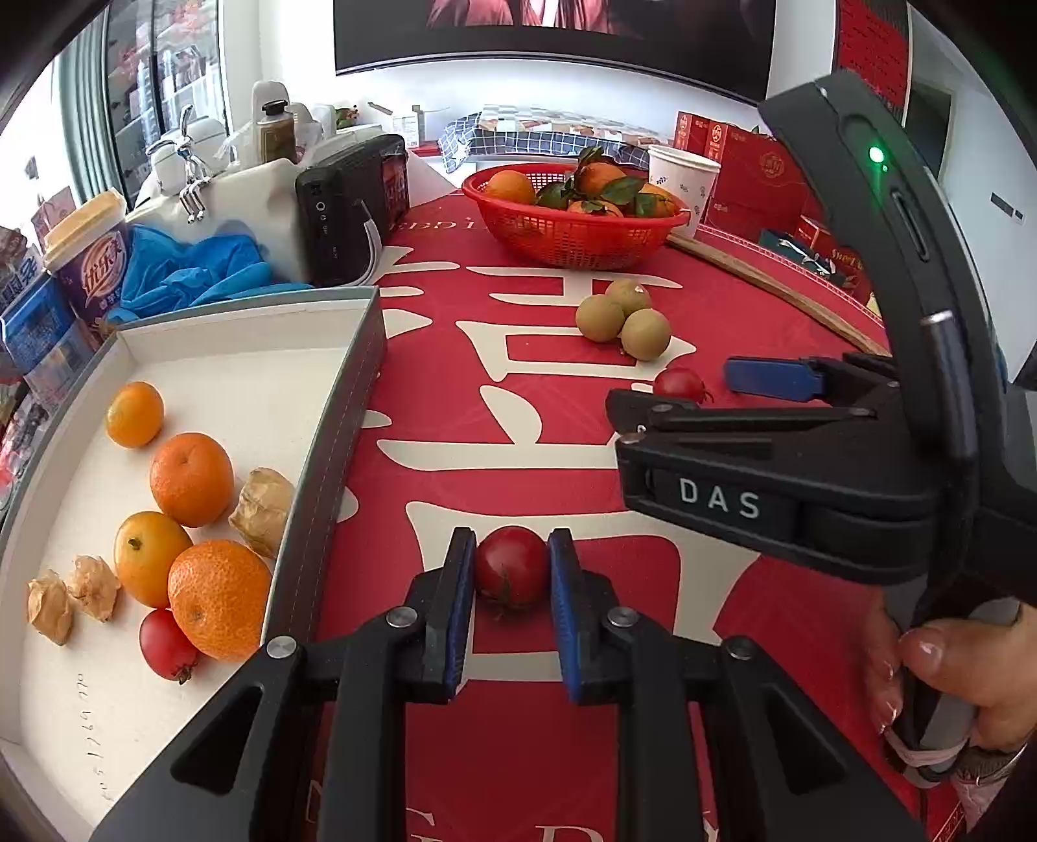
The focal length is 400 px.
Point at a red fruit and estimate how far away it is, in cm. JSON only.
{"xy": [686, 384], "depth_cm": 15.8}
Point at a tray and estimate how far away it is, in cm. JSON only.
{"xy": [275, 375], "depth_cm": 17.6}
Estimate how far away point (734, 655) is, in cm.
6.2
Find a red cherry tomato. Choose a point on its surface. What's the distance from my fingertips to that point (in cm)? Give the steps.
Where the fingertips would meet: at (507, 546), depth: about 13.1 cm
Red cherry tomato: at (512, 565), depth: about 10.6 cm
Forward = object depth - fingertip depth = 10.6 - 13.1 = -2.5 cm
Right of the fingertips: about 0.2 cm
Down from the fingertips: about -0.1 cm
Distance = sqrt(forward^2 + right^2 + down^2) = sqrt((-2.5)^2 + 0.2^2 + (-0.1)^2) = 2.5 cm
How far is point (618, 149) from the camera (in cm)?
110.6
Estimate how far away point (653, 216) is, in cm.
22.7
